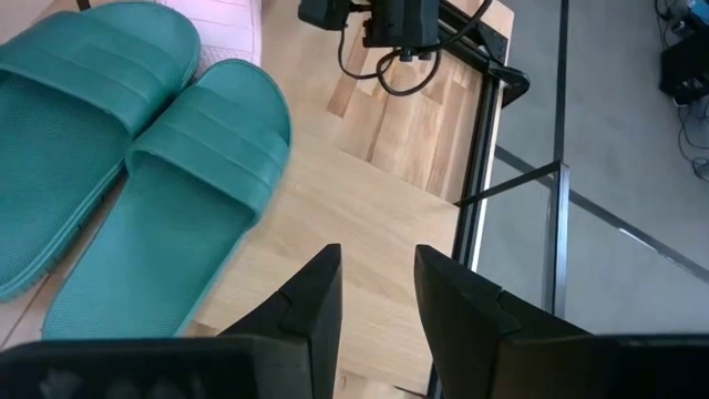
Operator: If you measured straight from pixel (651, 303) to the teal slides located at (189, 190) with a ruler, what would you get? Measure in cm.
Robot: 246.3 cm
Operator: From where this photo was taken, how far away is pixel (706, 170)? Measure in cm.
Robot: 248.1 cm
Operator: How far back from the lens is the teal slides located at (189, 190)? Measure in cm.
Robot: 27.8 cm
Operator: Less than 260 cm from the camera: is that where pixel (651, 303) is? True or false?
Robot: True
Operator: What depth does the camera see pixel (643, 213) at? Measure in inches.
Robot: 83.5 in
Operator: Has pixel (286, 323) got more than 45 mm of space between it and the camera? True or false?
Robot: True
